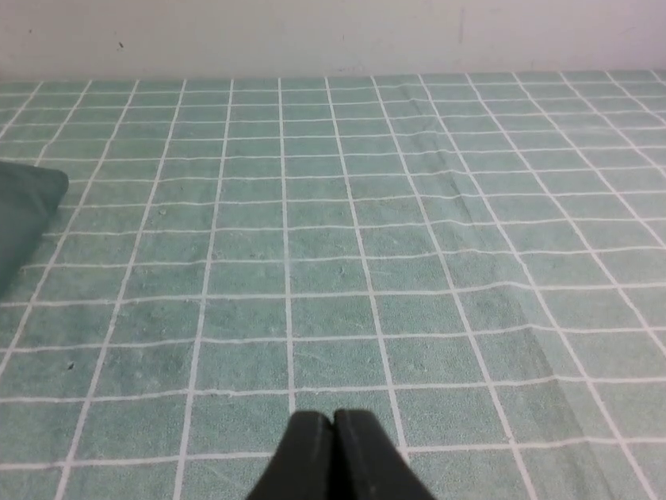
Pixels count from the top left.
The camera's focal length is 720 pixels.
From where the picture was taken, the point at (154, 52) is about 74.8 centimetres away.
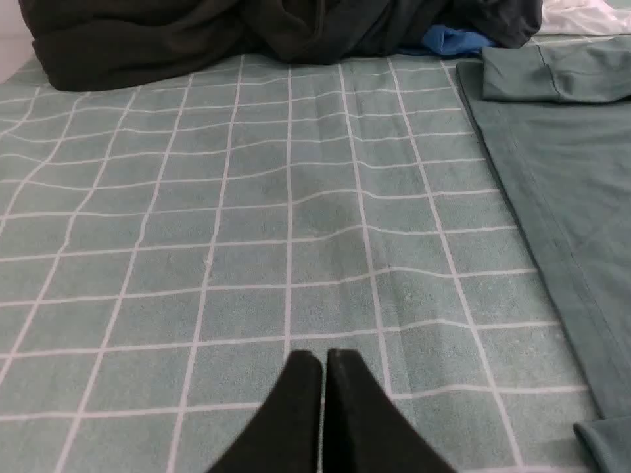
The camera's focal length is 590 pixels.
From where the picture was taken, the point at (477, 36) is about 55.6 centimetres away.
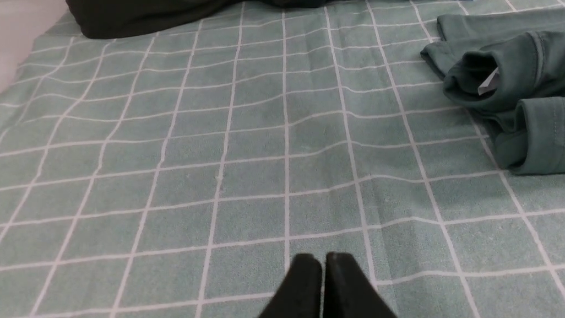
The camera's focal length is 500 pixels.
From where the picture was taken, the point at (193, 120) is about 41.7 centimetres away.
